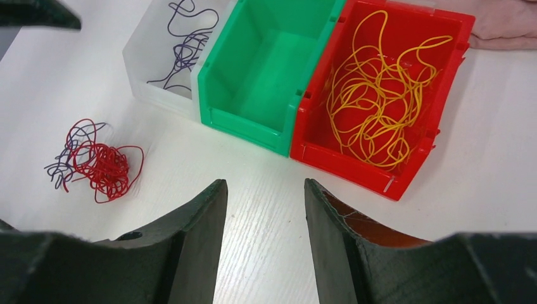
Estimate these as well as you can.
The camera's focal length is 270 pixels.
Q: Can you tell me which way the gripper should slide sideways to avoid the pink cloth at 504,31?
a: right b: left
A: b
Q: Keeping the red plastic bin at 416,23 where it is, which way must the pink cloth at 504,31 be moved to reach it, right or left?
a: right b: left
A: b
